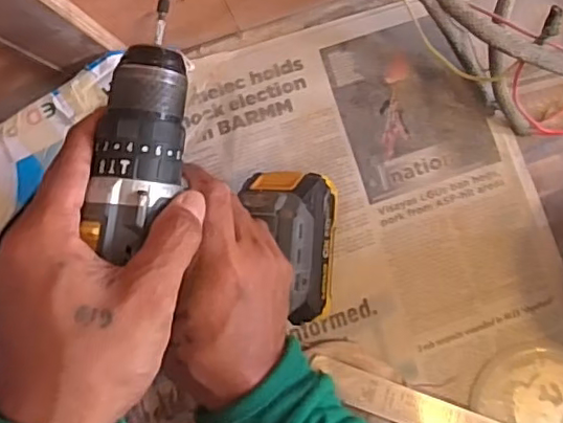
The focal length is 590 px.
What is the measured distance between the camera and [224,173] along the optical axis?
0.543 meters

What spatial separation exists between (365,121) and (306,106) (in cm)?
5.7

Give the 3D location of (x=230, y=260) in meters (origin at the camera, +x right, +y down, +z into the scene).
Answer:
(-0.027, 0.025, 0.357)

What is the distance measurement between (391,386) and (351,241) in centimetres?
12.2

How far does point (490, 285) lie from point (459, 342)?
0.184 ft

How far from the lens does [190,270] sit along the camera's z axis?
14.13 inches

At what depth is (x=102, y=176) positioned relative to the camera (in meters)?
0.324

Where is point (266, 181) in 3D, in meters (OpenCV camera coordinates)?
(-0.010, -0.027, 0.492)

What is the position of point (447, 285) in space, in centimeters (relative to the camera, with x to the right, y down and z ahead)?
(15.0, 6.3, 53.3)

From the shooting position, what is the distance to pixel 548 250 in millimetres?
523

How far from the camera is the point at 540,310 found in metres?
0.528

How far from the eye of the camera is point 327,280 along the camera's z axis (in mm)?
482

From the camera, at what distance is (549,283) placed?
0.521 metres

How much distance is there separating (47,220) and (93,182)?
0.034 meters

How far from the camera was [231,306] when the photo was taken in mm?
361

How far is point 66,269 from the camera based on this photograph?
0.289 meters

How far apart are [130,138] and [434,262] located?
31.5 cm
